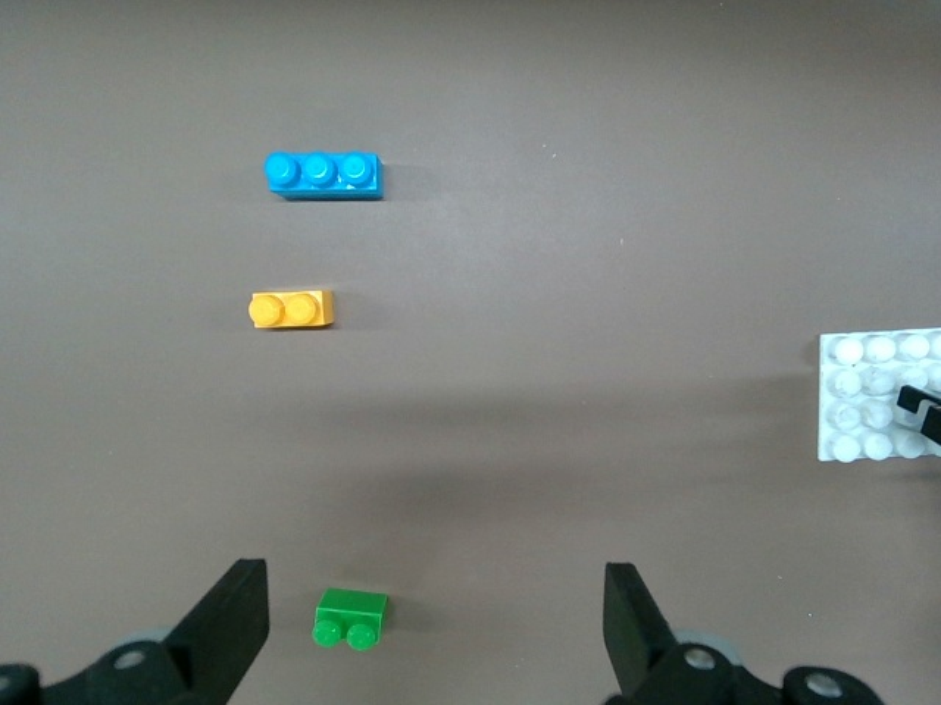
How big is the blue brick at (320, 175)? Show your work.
Physical size: about 9.6 cm
Edges: (266, 175), (381, 175)
Apparent size = 381 - 266 = 115 px
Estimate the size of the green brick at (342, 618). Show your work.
Physical size: about 6.1 cm
Edges: (317, 616), (381, 623)
Apparent size = sqrt((381 - 317)^2 + (623 - 616)^2) = 64 px
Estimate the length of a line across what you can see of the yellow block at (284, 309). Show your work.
Physical size: about 7.2 cm
Edges: (249, 311), (332, 307)
Apparent size = sqrt((332 - 249)^2 + (311 - 307)^2) = 83 px
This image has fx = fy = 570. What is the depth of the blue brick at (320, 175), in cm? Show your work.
Depth = focal length * physical size / apparent size = 570 * 9.6 / 115 = 47.6 cm
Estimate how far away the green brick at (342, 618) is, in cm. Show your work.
Depth = focal length * physical size / apparent size = 570 * 6.1 / 64 = 54.3 cm
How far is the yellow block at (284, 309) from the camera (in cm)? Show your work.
Depth = focal length * physical size / apparent size = 570 * 7.2 / 83 = 49.4 cm
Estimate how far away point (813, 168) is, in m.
0.535
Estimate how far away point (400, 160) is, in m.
0.528
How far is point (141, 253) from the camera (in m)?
0.533
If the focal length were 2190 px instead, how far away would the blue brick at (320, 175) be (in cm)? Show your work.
Depth = focal length * physical size / apparent size = 2190 * 9.6 / 115 = 182.8 cm
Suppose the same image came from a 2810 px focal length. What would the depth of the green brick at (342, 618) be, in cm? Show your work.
Depth = focal length * physical size / apparent size = 2810 * 6.1 / 64 = 267.8 cm
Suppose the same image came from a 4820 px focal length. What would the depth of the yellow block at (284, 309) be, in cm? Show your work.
Depth = focal length * physical size / apparent size = 4820 * 7.2 / 83 = 418.1 cm
